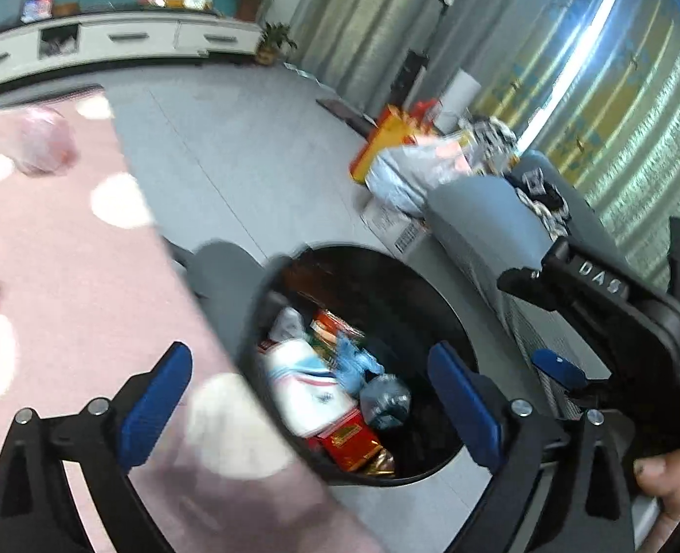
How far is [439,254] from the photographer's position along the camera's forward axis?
0.70m

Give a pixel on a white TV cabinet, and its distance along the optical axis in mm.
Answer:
(100, 43), 821 mm

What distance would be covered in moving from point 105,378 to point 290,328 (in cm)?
21.6

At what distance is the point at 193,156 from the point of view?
0.91 m

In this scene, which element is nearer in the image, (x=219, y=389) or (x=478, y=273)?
(x=219, y=389)

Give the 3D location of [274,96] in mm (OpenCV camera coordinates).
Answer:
(-370, -1074, 1545)

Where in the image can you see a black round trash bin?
[424,289]

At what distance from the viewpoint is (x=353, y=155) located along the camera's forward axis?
1441 mm

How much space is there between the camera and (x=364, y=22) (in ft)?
5.44

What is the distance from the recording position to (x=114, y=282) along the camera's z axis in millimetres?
165

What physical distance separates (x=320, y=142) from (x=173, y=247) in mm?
1073

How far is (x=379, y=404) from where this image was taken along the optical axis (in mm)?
315

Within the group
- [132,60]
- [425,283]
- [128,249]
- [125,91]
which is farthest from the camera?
[132,60]

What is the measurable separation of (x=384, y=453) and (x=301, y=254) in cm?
24.9

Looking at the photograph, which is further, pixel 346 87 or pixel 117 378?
pixel 346 87

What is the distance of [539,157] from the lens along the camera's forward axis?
3.356 feet

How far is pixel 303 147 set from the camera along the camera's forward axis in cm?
126.5

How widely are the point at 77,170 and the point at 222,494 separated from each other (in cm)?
29.7

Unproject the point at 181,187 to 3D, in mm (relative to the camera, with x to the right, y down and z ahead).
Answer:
(-479, -271, 799)
